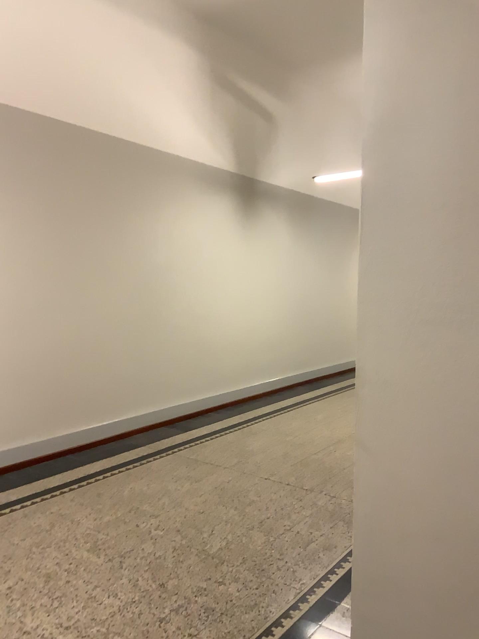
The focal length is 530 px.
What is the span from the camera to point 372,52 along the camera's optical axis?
1509mm

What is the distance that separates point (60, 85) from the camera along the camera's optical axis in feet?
15.5

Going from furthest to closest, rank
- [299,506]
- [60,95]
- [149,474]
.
[60,95] → [149,474] → [299,506]

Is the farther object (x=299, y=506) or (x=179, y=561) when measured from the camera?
(x=299, y=506)

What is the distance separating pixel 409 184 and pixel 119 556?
257 centimetres

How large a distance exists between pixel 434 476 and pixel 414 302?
47 centimetres

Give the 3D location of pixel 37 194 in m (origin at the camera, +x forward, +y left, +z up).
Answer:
(4.55, 1.72, 1.01)

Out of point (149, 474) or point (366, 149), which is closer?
point (366, 149)

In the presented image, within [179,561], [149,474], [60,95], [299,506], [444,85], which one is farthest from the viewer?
[60,95]

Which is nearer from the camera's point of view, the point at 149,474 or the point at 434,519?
the point at 434,519

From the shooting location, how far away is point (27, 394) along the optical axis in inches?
178

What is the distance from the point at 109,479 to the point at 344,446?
2.16 metres

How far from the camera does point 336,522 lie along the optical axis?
3.47 m

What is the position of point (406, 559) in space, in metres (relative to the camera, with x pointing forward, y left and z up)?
(1.48, -0.47, -0.69)

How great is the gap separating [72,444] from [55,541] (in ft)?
5.84

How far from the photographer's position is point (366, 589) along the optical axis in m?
1.56

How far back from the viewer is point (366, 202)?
1.54 metres

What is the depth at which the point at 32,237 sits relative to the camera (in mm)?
4516

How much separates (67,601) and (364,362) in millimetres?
2016

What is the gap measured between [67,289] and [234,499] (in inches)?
95.1

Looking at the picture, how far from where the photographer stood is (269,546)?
3.12 meters

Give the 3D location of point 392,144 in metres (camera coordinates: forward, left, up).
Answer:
(1.46, -0.42, 0.46)

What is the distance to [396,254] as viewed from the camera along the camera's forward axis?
1.47 m
